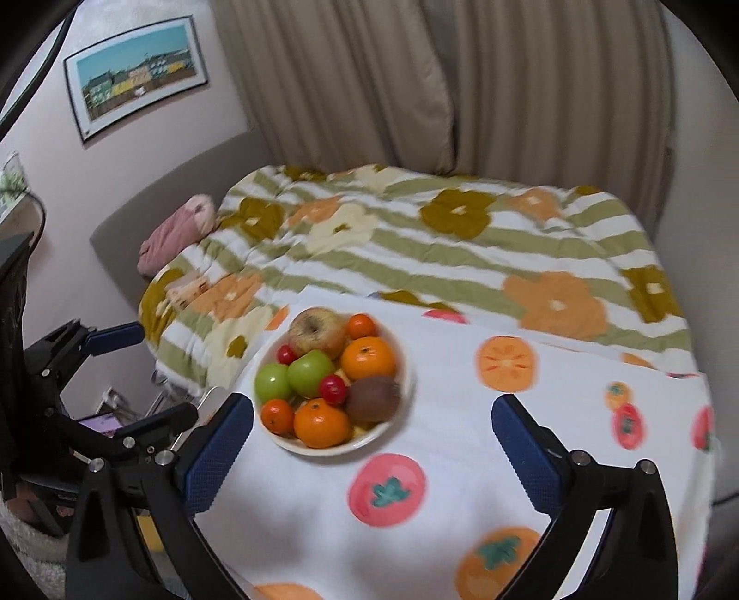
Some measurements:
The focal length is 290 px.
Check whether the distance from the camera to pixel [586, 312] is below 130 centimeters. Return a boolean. true
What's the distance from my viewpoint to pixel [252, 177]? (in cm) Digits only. 115.5
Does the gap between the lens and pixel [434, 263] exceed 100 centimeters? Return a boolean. false
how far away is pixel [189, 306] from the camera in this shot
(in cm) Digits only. 77.6
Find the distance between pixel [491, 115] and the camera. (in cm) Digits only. 88.0
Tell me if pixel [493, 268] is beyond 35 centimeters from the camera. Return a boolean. true
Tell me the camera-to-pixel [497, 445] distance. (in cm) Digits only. 25.8
